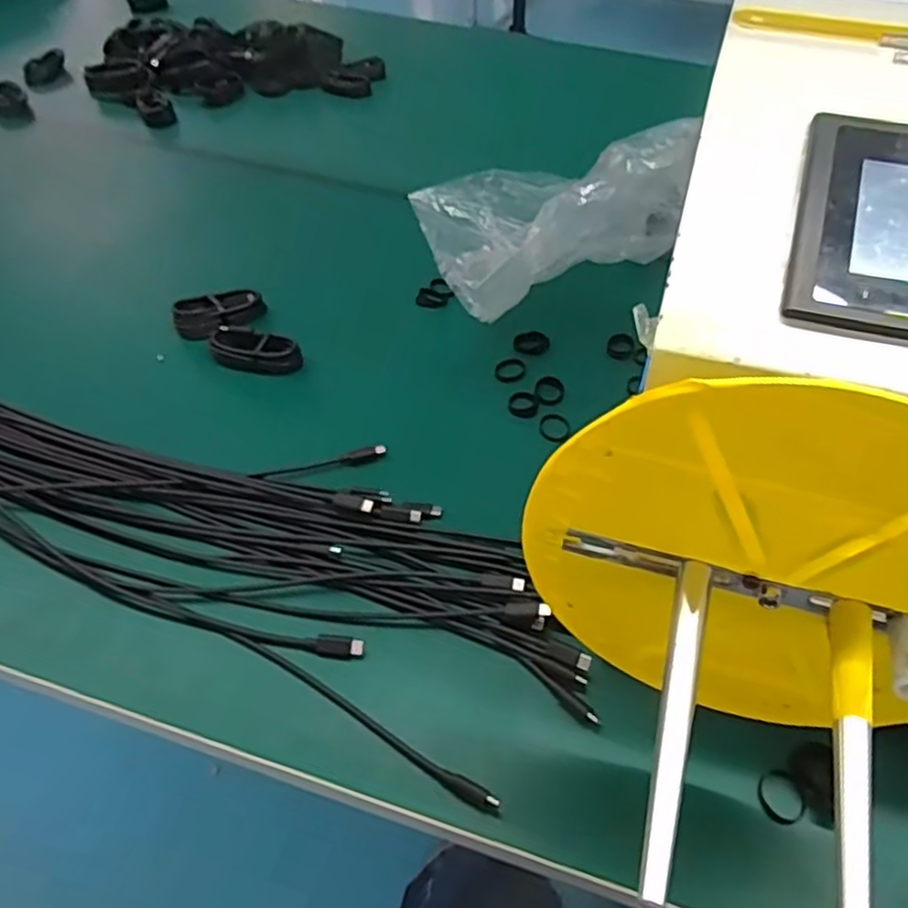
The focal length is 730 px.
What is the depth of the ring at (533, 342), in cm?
65.1
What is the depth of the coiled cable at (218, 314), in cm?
63.9
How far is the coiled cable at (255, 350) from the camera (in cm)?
60.8
